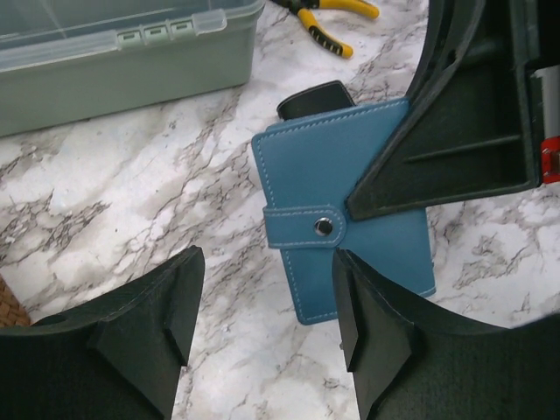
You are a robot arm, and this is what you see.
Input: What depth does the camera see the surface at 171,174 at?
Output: 34.4 cm
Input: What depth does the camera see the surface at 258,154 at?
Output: 16.9 cm
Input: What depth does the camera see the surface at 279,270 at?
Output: 32.1 cm
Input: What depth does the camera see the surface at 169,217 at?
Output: 33.0 cm
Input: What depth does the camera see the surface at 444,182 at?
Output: 16.4 cm
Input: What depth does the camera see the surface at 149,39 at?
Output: 25.7 cm
